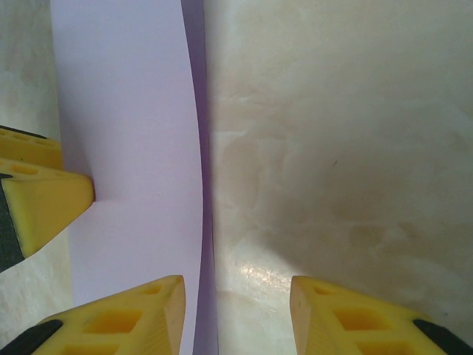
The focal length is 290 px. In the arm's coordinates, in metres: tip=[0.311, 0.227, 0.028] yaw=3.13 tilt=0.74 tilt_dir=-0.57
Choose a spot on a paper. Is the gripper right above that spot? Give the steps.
Paper: pixel (126, 111)
Where the gripper would land: (268, 272)
Gap right in the image: about -0.084 m
Gap up in the image: about 0.066 m
Image right, in the arm's axes = (cos(yaw), sin(yaw)) = (cos(3.13), sin(3.13)) = (-1.000, 0.012)
Image up, in the arm's axes = (-sin(yaw), cos(yaw)) = (-0.012, -1.000)
Move = gap right * image right + gap up * image up = -0.084 * (-1.000, 0.012) + 0.066 * (-0.012, -1.000) = (0.083, -0.067) m
Target = tip + move = (0.311, 0.227) + (0.083, -0.067) = (0.394, 0.160) m
Distance to move = sqrt(0.083^2 + (-0.067)^2) = 0.107 m
Lined up (within 0.02 m)? 0.107 >= 0.02, so no
